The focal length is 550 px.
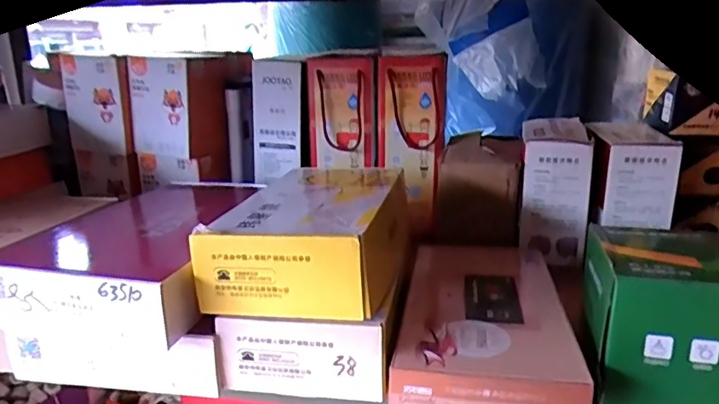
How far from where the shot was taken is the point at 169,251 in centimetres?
68.3

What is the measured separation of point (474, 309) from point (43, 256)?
49.4 cm

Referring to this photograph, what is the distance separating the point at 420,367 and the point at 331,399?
107 mm

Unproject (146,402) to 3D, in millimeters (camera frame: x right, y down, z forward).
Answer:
(-471, 445, 1211)

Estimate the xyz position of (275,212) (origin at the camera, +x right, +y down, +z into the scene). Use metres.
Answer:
(-0.092, 0.012, 0.599)

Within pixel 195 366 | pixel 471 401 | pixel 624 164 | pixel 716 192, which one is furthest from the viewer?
pixel 716 192

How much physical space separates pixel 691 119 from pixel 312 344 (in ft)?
2.430

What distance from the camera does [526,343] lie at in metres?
0.546

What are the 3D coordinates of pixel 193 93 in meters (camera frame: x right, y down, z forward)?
(-0.247, -0.162, 0.814)

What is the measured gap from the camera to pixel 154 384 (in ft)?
1.850

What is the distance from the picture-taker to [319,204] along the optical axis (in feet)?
2.090

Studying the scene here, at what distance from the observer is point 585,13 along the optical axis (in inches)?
73.49

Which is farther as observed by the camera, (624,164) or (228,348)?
(624,164)

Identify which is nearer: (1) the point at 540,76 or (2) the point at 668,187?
(2) the point at 668,187

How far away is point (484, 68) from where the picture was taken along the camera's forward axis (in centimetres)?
186.0

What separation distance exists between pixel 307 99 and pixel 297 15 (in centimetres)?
102.7

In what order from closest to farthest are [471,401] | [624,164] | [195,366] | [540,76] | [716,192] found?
[471,401]
[195,366]
[624,164]
[716,192]
[540,76]

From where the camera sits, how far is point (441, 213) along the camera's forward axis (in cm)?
91.9

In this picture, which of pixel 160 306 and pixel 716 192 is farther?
pixel 716 192

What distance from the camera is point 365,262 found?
0.506m

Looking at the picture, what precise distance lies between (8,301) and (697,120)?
0.995 metres

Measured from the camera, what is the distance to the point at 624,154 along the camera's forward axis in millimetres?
810

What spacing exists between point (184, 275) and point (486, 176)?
0.507 metres
